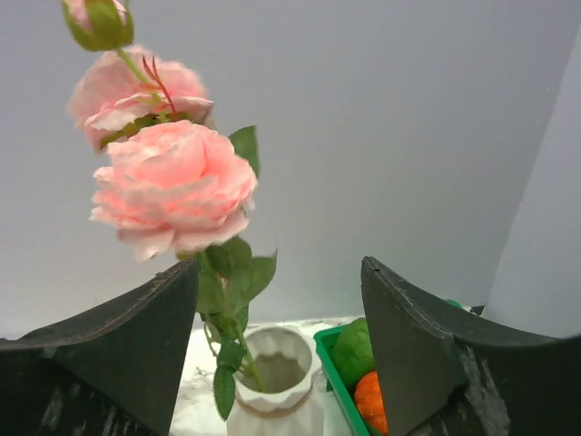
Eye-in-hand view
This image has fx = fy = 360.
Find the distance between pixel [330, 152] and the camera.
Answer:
Around 482 millimeters
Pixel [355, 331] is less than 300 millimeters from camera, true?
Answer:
No
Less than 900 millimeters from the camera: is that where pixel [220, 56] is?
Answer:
Yes
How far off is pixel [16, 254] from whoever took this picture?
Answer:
Around 507 millimeters
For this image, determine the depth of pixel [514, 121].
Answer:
Around 485 millimeters
